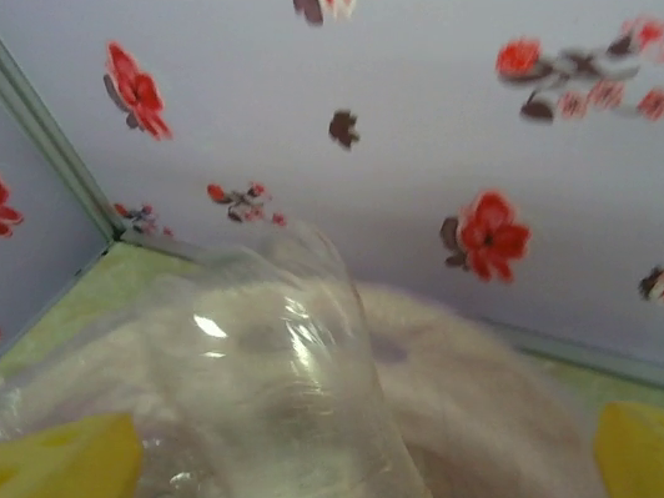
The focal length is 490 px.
> How far is pixel column 90, row 230 from pixel column 268, row 6? Give it in inches. Roughly is fine.
About 21 inches
> Tell me how far into the scene pixel column 342, row 44 sits, measured from the camera. Give it in inches. Roughly is fine.
About 16 inches
> At what distance from the camera does pixel column 268, row 6 appear? Give it in inches. Roughly is fine.
About 16 inches
